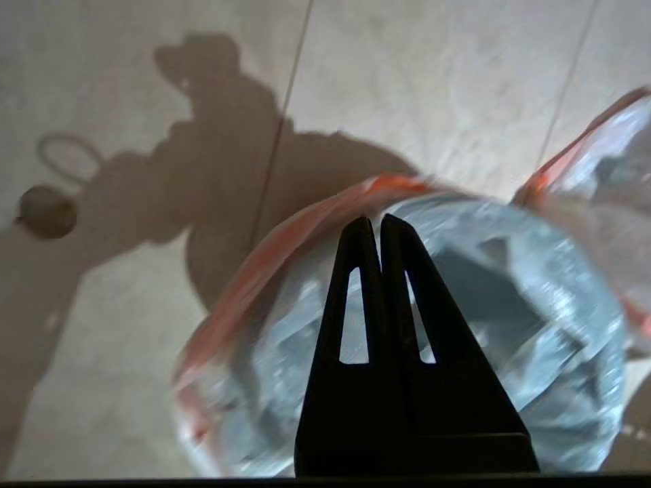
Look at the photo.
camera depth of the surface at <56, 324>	53.4 centimeters.
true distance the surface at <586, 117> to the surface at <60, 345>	68.0 centimeters.
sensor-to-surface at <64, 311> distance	53.1 centimeters.
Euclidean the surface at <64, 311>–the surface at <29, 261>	7.0 centimeters.
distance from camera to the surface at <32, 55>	46.6 centimeters.
